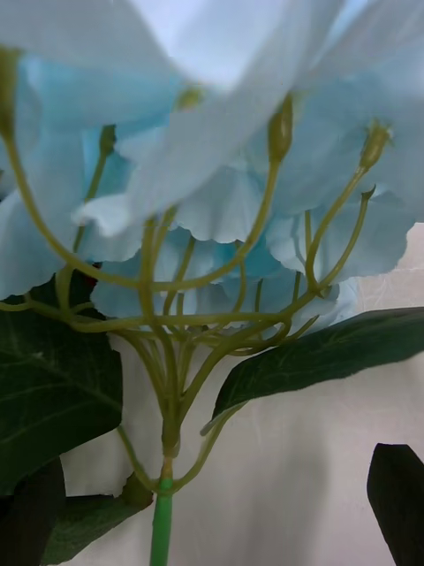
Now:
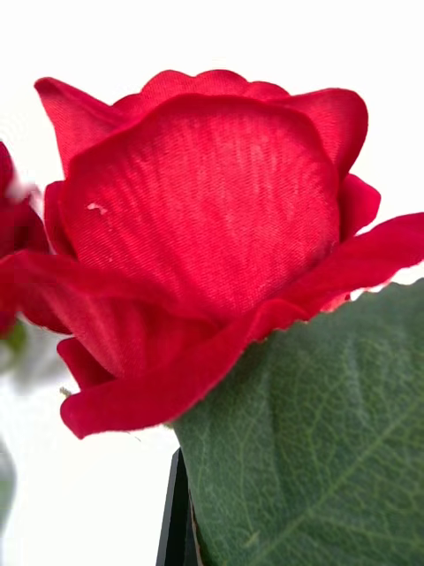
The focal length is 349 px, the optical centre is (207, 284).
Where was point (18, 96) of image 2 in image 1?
out of view
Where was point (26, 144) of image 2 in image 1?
out of view
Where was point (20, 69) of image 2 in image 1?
out of view
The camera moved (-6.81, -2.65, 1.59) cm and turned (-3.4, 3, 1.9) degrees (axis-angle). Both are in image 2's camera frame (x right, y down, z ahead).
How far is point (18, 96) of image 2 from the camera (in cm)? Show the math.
Same point in image 1: out of view, so can't triangulate
Depth by eye ~ 14.0 cm
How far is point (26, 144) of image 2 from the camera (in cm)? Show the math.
Same point in image 1: out of view, so can't triangulate
Depth by eye ~ 13.7 cm
